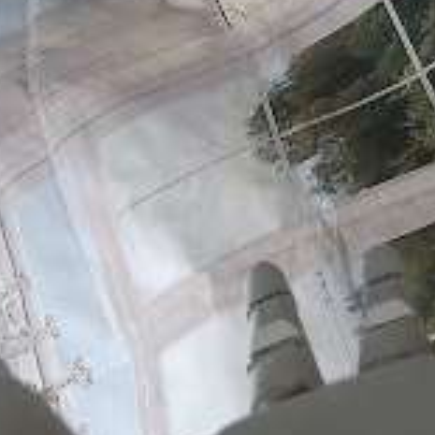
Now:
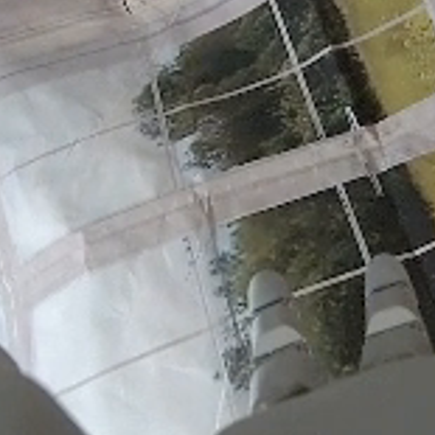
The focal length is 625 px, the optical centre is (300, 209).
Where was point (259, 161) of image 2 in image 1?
[390, 181]
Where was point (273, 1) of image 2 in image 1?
[388, 0]
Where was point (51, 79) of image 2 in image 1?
[159, 107]
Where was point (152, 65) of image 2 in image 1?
[262, 83]
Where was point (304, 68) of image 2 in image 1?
[430, 72]
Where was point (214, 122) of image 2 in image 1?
[335, 140]
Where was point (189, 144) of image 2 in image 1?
[311, 167]
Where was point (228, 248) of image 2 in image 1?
[365, 281]
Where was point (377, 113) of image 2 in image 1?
out of view
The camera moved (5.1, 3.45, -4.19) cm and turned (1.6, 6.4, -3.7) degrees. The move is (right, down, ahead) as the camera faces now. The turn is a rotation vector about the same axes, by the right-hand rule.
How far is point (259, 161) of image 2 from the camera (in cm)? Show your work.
Match in image 1: (390, 181)
Lens distortion: small
Without the rotation = (390, 181) rotated by (-1.6, -6.4, 3.7) degrees = (321, 202)
Parallax in x = 321 - 259 = 62 px
Pixels from centre = 321 - 300 = 21 px
Depth = (focal length * move right - pixels from centre * move ahead) / parallax = (625 * 5.1 - 21 * (-4.19)) / 62 = (3187.5 - (-87.99)) / 62 = 3275.49 / 62 = 52.8 cm
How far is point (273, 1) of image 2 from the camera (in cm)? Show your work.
Match in image 1: (388, 0)
Lens distortion: small, but non-square pixels can throw off triangulation
Depth ≈ 59.5 cm
